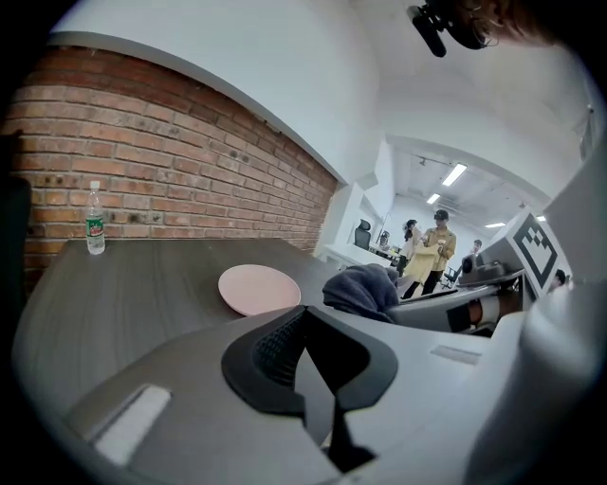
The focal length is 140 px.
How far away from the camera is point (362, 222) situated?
2457 mm

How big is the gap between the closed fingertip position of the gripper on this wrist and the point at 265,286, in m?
0.40

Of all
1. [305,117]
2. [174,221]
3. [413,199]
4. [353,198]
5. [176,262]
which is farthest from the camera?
[413,199]

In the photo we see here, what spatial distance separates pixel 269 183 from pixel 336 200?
0.90m

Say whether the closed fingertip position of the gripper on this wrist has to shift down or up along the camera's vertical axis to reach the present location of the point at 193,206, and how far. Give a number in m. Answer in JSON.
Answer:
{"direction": "up", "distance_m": 0.201}

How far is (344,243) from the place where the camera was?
5.884ft

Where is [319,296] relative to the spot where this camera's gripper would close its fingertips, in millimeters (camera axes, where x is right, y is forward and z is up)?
(46, 405, -164)

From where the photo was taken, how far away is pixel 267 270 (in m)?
0.53

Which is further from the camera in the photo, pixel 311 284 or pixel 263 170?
pixel 263 170

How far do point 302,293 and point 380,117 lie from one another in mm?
2053

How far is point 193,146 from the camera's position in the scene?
17.35 inches

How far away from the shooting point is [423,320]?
0.261 feet

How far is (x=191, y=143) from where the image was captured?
1.410 ft

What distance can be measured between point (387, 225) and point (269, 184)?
4852 millimetres

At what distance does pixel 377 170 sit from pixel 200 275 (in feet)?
5.68

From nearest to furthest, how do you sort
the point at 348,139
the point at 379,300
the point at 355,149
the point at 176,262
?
the point at 379,300 < the point at 176,262 < the point at 348,139 < the point at 355,149

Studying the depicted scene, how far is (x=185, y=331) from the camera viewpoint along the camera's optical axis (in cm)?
21.2

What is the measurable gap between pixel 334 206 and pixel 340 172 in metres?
0.41

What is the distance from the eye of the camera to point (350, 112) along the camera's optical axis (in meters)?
0.96

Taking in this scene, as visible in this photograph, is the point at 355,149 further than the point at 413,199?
No

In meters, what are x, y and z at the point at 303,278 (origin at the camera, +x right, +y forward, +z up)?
(-0.003, 0.617, -0.175)

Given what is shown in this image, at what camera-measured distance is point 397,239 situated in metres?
4.40

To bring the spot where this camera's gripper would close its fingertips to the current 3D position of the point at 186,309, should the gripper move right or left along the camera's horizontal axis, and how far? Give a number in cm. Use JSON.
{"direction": "left", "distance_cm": 28.6}

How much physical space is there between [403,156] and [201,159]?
4.08 m

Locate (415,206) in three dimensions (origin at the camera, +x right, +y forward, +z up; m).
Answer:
(3.922, 4.243, 1.152)

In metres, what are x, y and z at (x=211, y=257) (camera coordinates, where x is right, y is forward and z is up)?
(-0.378, 0.515, -0.072)
